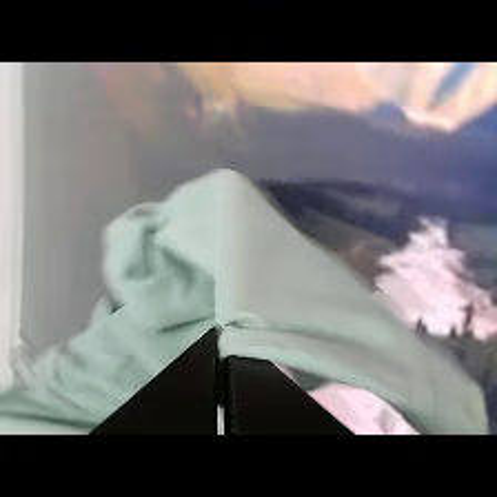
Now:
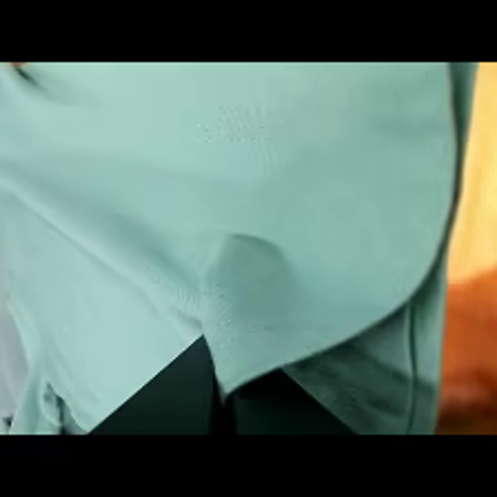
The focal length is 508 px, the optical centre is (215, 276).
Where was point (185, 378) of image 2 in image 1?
on the gripper
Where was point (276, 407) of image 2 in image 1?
on the gripper
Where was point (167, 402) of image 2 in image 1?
on the gripper
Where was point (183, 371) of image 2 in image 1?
on the gripper
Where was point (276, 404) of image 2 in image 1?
on the gripper
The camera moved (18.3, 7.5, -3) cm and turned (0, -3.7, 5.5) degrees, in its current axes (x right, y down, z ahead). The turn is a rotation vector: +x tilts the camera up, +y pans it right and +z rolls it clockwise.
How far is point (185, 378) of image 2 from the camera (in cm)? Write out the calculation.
Match in image 1: it moves with the camera, so can't triangulate
Depth by eye ≈ 15.1 cm
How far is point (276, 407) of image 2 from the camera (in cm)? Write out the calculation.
Match in image 1: it moves with the camera, so can't triangulate
Depth by eye ≈ 13.4 cm
